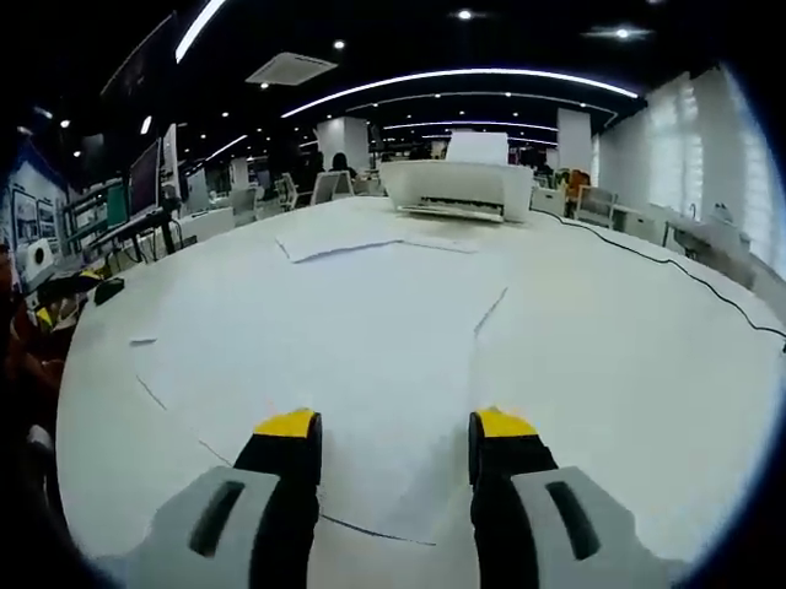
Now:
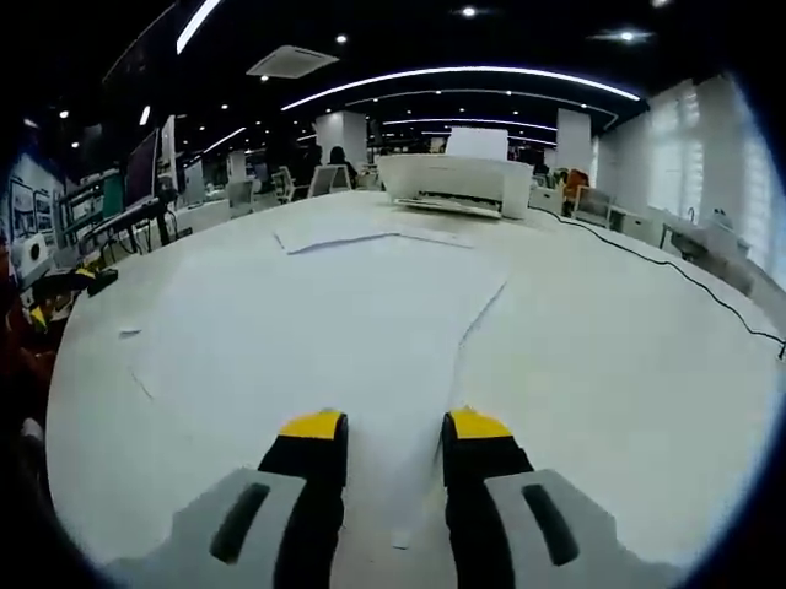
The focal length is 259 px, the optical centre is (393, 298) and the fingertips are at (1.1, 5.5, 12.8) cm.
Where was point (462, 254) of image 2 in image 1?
[465, 259]
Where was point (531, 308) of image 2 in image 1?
[533, 311]
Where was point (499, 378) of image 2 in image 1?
[507, 379]
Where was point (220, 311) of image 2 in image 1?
[230, 320]
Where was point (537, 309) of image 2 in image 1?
[539, 312]
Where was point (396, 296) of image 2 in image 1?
[402, 303]
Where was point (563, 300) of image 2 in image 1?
[565, 302]
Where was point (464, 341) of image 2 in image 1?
[475, 345]
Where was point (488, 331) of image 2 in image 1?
[493, 335]
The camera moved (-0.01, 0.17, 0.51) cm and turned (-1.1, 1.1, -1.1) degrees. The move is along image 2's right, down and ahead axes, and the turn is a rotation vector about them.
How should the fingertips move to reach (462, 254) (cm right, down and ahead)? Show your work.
Same point in image 1: (465, 259)
Lens distortion: small
Corrected for the turn = (465, 259) rotated by (1.1, -1.1, 1.1) degrees = (461, 255)
Disparity in x = 461 - 462 = -1 px, too small to triangulate
Depth ≈ 33.6 cm
Right of the camera ≈ 9.2 cm
Down from the camera ≈ -5.9 cm
Offset = (right, down, depth) - fingertips = (9.2, -5.9, 33.6) - (1.1, 5.5, 12.8) = (8.1, -11.4, 20.8) cm
Between the fingers? no
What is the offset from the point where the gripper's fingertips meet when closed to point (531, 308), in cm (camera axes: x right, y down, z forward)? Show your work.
Same point in image 1: (533, 311)
Lens distortion: small
Corrected for the turn = (533, 311) rotated by (1.1, -1.1, 1.1) degrees = (526, 309)
Disparity in x = 526 - 531 = -5 px, too small to triangulate
Depth ≈ 21.2 cm
Right of the camera ≈ 12.5 cm
Down from the camera ≈ 0.9 cm
Offset = (right, down, depth) - fingertips = (12.5, 0.9, 21.2) - (1.1, 5.5, 12.8) = (11.4, -4.6, 8.4) cm
Between the fingers? no
